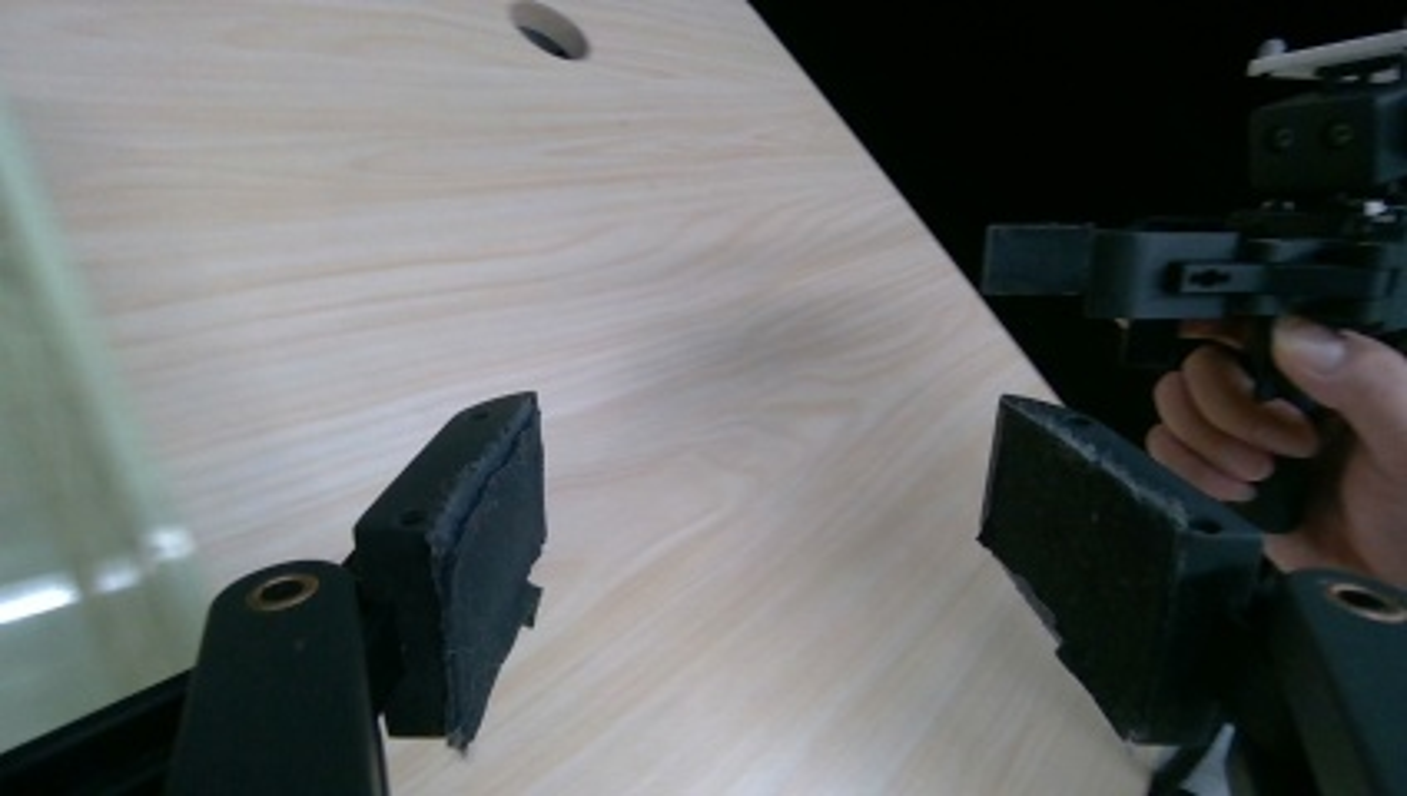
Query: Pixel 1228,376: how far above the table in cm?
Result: 15.2 cm
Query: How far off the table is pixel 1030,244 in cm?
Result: 14.2 cm
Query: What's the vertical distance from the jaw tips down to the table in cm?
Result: 14.7 cm
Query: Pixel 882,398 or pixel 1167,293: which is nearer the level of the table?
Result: Pixel 882,398
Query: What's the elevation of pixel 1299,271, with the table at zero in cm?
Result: 19.4 cm
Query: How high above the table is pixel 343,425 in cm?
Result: 0.0 cm
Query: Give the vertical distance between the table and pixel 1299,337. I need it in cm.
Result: 18.1 cm
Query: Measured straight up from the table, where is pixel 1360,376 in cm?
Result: 18.5 cm
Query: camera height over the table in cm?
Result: 22.3 cm
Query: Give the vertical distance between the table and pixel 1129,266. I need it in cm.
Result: 17.0 cm
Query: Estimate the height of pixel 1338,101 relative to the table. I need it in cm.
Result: 22.3 cm
